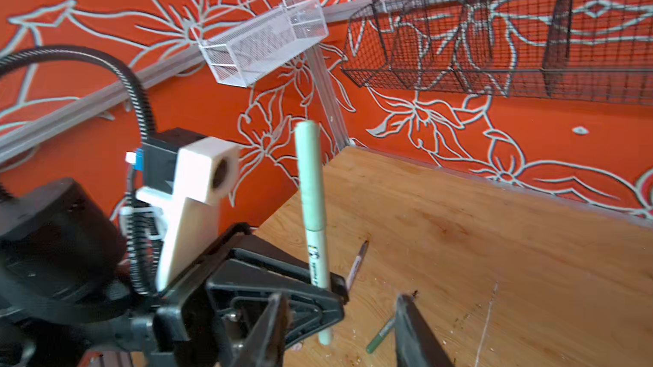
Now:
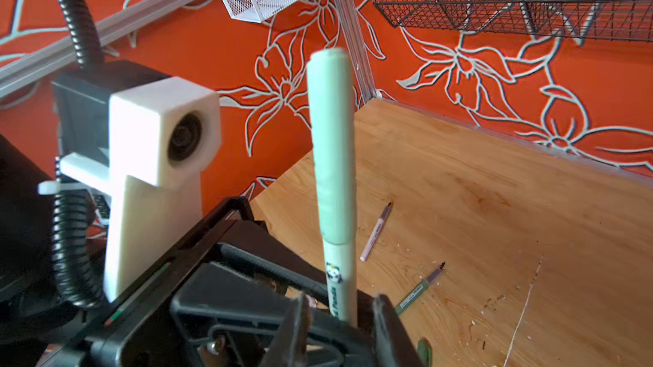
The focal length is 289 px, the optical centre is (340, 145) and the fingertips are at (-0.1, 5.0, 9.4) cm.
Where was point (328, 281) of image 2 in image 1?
[310, 260]
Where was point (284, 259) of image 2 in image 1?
[280, 256]
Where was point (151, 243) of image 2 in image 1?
[190, 248]
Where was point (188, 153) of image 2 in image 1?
[219, 184]
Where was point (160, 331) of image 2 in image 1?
[199, 303]
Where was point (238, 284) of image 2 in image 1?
[250, 271]
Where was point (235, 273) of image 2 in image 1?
[248, 264]
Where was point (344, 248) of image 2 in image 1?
[319, 234]
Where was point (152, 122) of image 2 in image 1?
[206, 163]
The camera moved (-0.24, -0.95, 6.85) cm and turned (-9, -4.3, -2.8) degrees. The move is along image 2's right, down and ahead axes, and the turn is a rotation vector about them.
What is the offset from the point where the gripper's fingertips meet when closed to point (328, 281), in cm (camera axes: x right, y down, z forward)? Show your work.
Same point in image 1: (310, 260)
Lens distortion: small
Corrected for the turn = (310, 260) rotated by (9, 4.3, 2.8) degrees = (329, 209)
Parallax in y = 209 - 281 = -72 px
Pixels from centre = 209 - 145 = 64 px
Depth = (focal length · move down - pixels from centre · move ahead) / parallax = (289 · (-0.95) - 64 · 6.85) / (-72) = (-274.55 - 438.4) / (-72) = -712.95 / (-72) = 9.9 cm
Right of the camera ≈ -0.4 cm
Down from the camera ≈ 4.4 cm
Offset = (right, down, depth) - fingertips = (-0.4, 4.4, 9.9) - (-0.1, 5.0, 9.4) = (-0.3, -0.6, 0.5) cm
Between the fingers? maybe
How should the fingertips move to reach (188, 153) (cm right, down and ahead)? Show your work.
Same point in image 1: (219, 184)
Lens distortion: small
Corrected for the turn = (219, 184) rotated by (9, 4.3, 2.8) degrees = (244, 133)
Parallax in x = 244 - 188 = 56 px
Pixels from centre = 244 - 340 = -96 px
Depth = (focal length · move right - pixels from centre · move ahead) / parallax = (289 · (-0.24) - (-96) · 6.85) / 56 = (-69.36 - (-657.6)) / 56 = 588.24 / 56 = 10.5 cm
Right of the camera = (x - centre x) · depth / focal length = (188 - 340) · 10.5 / 289 = -5.5 cm
Down from the camera = (y - centre y) · depth / focal length = (153 - 145) · 10.5 / 289 = 0.3 cm
Offset = (right, down, depth) - fingertips = (-5.5, 0.3, 10.5) - (-0.1, 5.0, 9.4) = (-5.4, -4.7, 1.1) cm
Between the fingers? no
